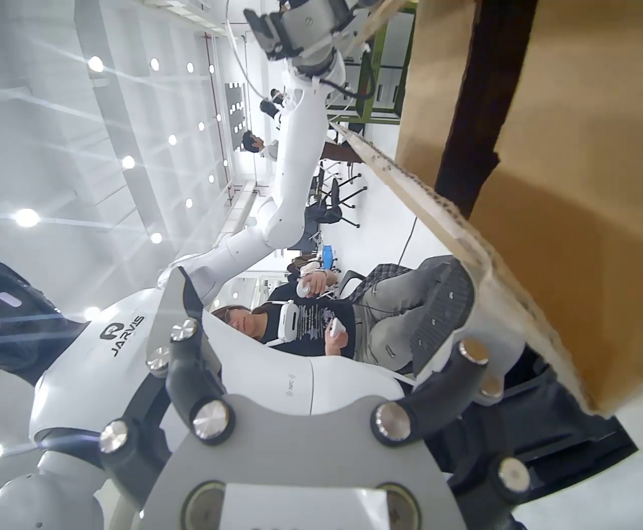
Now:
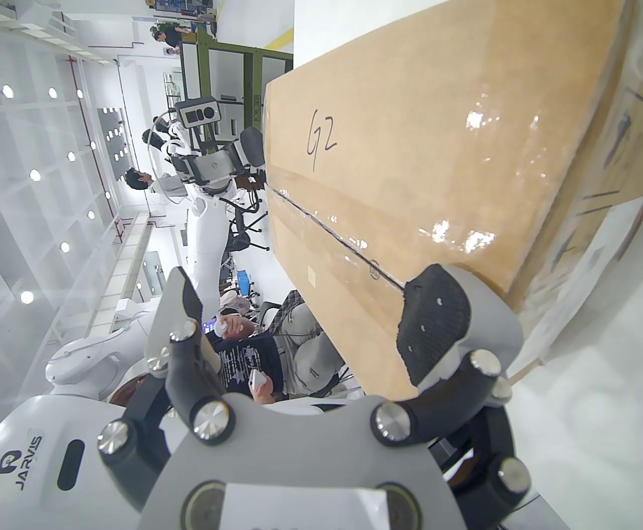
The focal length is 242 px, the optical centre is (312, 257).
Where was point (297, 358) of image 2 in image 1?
[374, 332]
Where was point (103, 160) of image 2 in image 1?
[225, 131]
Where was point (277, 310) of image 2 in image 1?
[361, 281]
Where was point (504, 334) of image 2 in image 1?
moved
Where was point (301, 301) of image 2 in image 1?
[389, 276]
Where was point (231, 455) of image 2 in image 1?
on the gripper
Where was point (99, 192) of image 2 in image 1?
[219, 160]
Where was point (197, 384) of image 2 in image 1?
on the gripper
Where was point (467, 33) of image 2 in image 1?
out of view
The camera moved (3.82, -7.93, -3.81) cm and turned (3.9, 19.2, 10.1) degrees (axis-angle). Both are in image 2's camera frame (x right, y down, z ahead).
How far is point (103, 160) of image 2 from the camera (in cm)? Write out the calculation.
Match in image 1: (225, 131)
Lens distortion: too large to triangulate
Depth by eye: about 545.9 cm
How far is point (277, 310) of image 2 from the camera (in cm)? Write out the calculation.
Match in image 1: (361, 281)
Lens distortion: small
With the camera's turn undone = (361, 281) rotated by (-3.9, -19.2, -10.1) degrees = (284, 296)
Parallax in y = 296 - 310 = -14 px
Pixels from centre = 296 - 257 = 39 px
Depth = (focal length * move down - pixels from centre * move ahead) / parallax = (242 * (-7.93) - 39 * (-3.81)) / (-14) = (-1919.06 - (-148.59)) / (-14) = -1770.47 / (-14) = 126.5 cm
